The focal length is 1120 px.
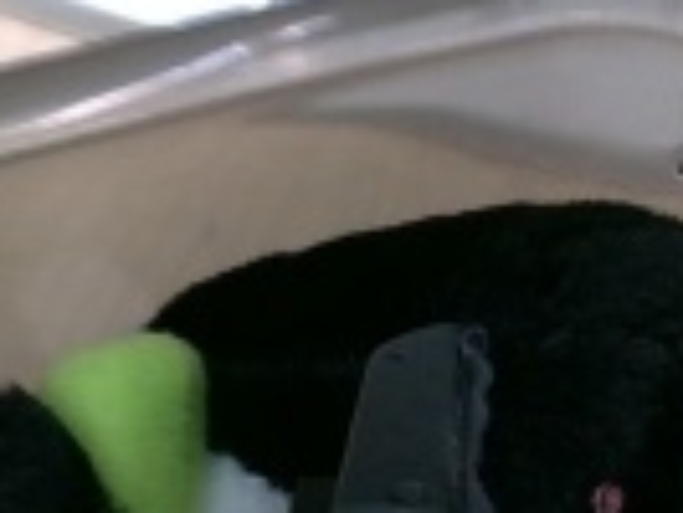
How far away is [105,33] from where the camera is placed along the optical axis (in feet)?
0.886

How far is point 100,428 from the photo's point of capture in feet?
0.316

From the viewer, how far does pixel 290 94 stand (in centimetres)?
10.1

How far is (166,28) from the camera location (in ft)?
0.335

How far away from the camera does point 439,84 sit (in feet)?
0.334

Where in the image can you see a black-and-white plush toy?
(546, 300)
